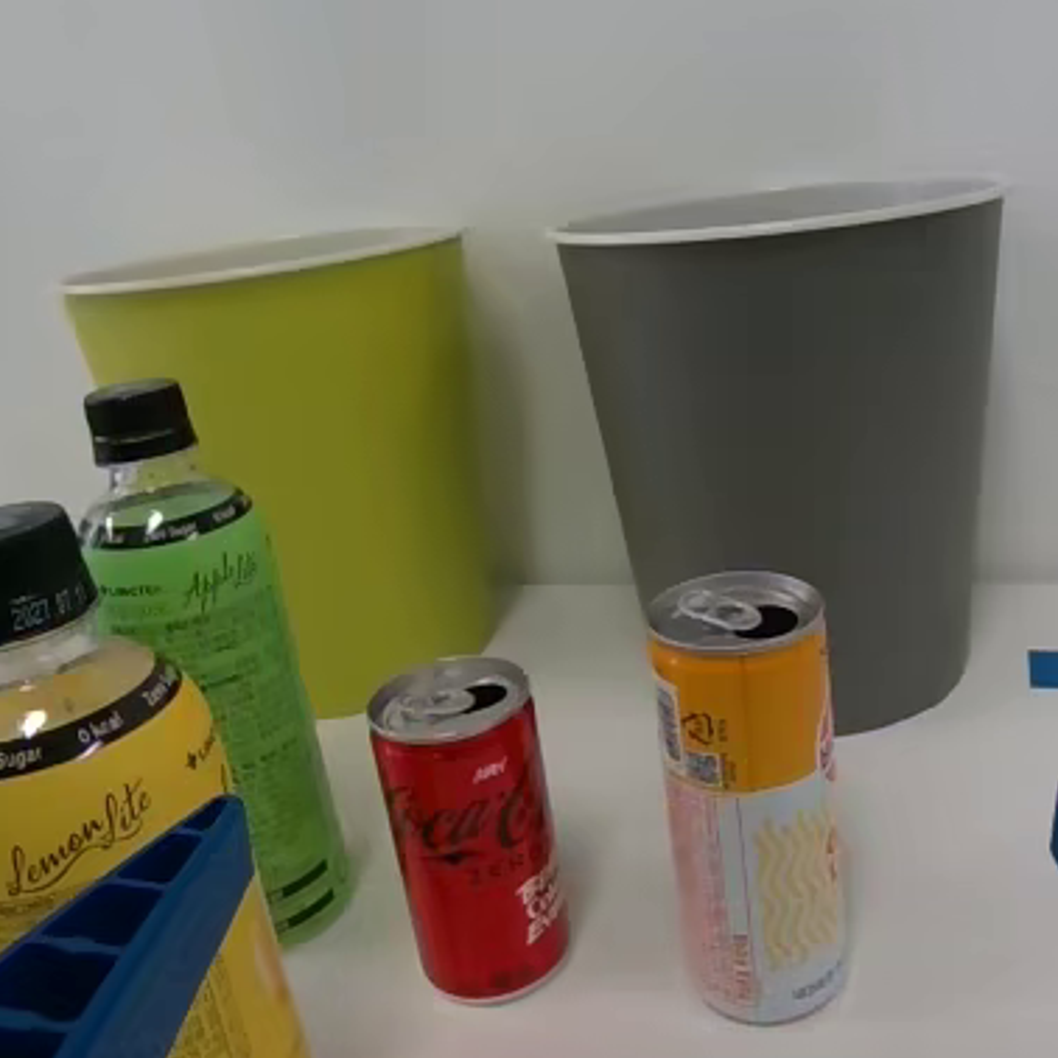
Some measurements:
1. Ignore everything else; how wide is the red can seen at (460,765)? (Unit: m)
I'd put it at 0.048 meters.
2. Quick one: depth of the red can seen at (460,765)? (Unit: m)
Depth: 0.326 meters.
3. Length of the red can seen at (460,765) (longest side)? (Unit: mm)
I'd guess 112 millimeters.
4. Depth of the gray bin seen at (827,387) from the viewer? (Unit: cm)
It's roughly 43.2 centimeters from the lens.
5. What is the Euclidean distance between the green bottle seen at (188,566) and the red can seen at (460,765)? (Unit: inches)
It comes to 4.4 inches.
